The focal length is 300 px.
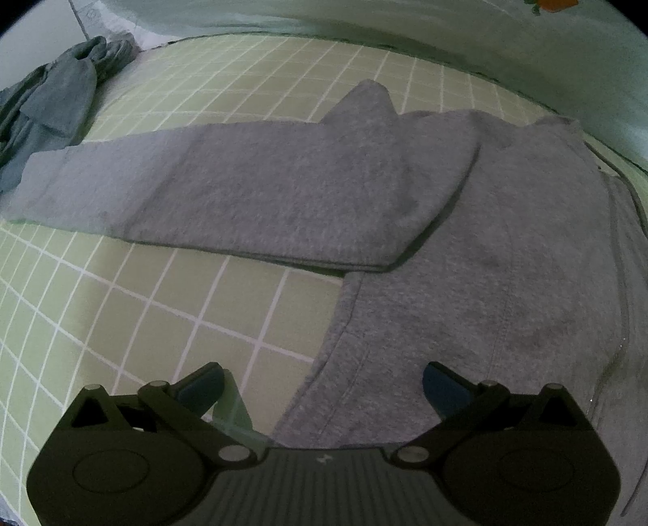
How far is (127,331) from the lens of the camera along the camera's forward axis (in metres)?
0.150

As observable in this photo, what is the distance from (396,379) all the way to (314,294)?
6.1 centimetres

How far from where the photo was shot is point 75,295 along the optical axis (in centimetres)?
15.9

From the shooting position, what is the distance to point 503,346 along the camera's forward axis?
135 mm

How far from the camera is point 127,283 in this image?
162 millimetres

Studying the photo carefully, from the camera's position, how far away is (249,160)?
0.661 feet

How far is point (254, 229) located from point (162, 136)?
0.156 m

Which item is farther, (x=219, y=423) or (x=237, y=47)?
(x=237, y=47)

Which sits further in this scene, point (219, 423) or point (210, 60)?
point (210, 60)

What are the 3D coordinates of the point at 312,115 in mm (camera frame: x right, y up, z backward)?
(-6, 150, -224)

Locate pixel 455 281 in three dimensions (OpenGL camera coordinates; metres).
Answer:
(0.072, 0.006, -0.150)

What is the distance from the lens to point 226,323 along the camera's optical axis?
153mm

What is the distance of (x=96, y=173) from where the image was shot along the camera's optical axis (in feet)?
0.680

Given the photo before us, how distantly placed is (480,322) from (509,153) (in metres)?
0.149

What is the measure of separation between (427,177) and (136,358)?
205mm

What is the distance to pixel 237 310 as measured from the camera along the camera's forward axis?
6.13 inches

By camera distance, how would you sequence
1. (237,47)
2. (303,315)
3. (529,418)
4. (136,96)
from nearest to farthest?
(529,418)
(303,315)
(136,96)
(237,47)

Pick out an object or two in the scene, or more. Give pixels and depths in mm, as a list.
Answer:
- grey sweatshirt [465,251]: 156 mm
- green checked sheet [170,307]: 156 mm
